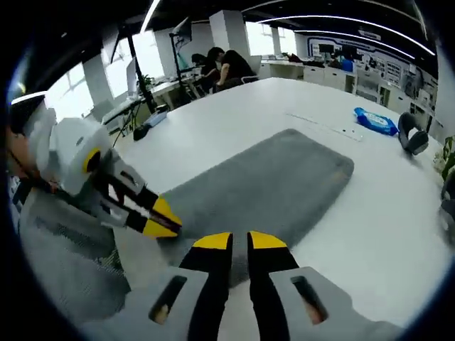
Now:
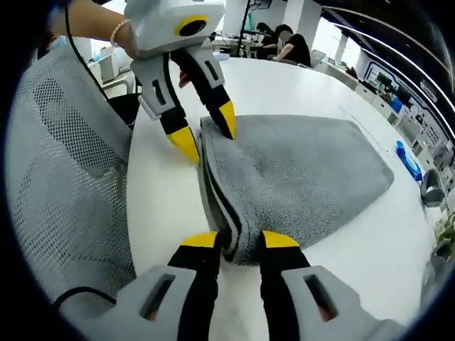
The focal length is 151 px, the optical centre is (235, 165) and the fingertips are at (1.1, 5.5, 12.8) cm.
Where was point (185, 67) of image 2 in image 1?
[113, 183]
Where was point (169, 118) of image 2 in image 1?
[132, 222]
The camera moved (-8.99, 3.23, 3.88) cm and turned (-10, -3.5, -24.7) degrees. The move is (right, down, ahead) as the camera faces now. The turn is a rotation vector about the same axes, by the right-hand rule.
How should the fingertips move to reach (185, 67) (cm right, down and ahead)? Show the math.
Same point in image 1: (113, 183)
Lens distortion: too large to triangulate
Depth: about 13.8 cm
Right of the camera: about -5.6 cm
Down from the camera: about -11.1 cm
Offset = (right, down, depth) - fingertips = (-5.6, -11.1, 13.8) - (1.1, 5.5, 12.8) = (-6.7, -16.6, 1.0) cm
Between the fingers? no
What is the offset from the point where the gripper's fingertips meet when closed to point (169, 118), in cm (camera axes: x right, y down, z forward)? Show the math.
Same point in image 1: (132, 222)
Lens distortion: too large to triangulate
Depth: about 13.3 cm
Right of the camera: about -6.5 cm
Down from the camera: about -4.7 cm
Offset = (right, down, depth) - fingertips = (-6.5, -4.7, 13.3) - (1.1, 5.5, 12.8) = (-7.6, -10.2, 0.5) cm
Between the fingers? no
